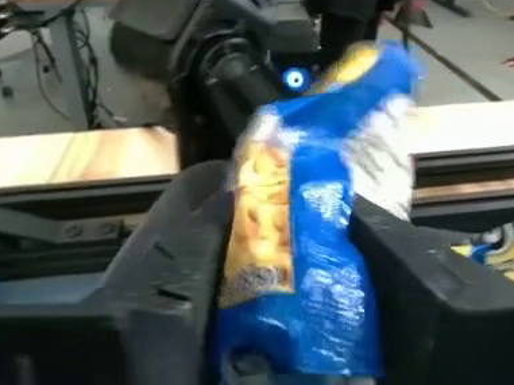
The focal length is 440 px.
Relative to where the jaws point in the wrist view, the yellow-and-blue Maruchan packet located at 317,189 is 1.5 cm up.
For the fingers to line up with the yellow-and-blue Maruchan packet located at 317,189, the hand should shift 0.3 cm right.
